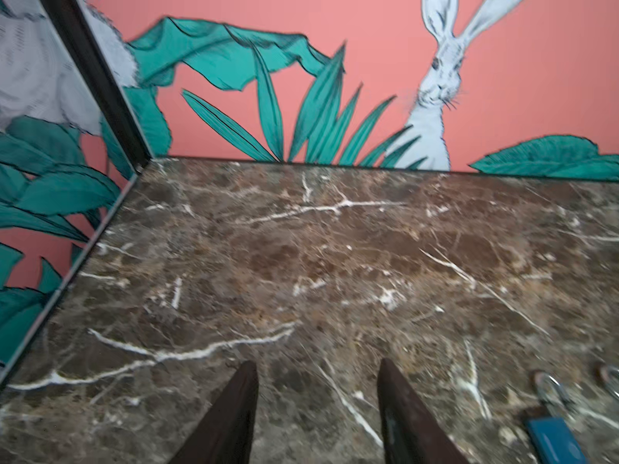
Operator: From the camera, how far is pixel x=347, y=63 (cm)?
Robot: 39.7 centimetres
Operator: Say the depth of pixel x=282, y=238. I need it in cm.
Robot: 38.6 centimetres
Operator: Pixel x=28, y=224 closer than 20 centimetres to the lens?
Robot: nope
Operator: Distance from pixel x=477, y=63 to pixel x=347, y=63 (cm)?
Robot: 20.2 centimetres
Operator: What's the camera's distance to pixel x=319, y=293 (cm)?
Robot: 33.6 centimetres
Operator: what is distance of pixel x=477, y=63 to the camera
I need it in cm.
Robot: 39.2 centimetres
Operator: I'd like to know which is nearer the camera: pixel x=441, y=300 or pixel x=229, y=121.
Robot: pixel x=441, y=300
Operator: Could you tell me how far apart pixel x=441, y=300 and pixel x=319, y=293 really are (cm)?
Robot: 15.7 centimetres
